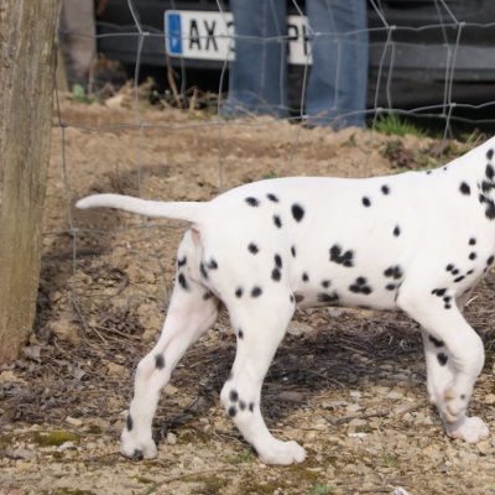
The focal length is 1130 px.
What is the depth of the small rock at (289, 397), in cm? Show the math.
Edge pixels: (277, 395), (304, 397)
Actual size ≈ 11.4 cm
Apparent size = √((304 - 277)² + (397 - 395)²) = 27 px
Depth = focal length · actual size / apparent size = 1130 · 11.4 / 27 = 477.1 cm
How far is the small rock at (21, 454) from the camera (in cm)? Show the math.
Edge pixels: (10, 452), (36, 456)
Actual size ≈ 9.5 cm
Apparent size = √((36 - 10)² + (456 - 452)²) = 26 px
Depth = focal length · actual size / apparent size = 1130 · 9.5 / 26 = 412.9 cm
